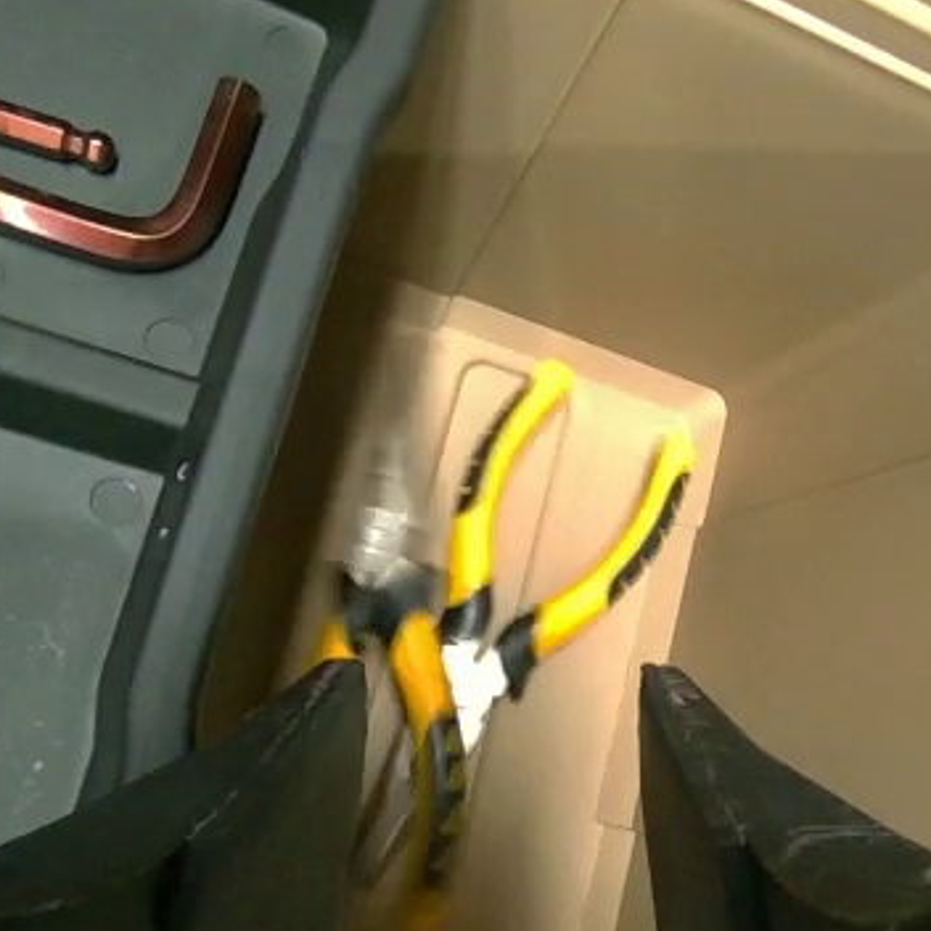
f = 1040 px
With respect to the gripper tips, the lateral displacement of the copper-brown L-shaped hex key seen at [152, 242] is 6.2 cm to the left.
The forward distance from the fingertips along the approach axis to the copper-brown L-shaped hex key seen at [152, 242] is 7.5 cm.
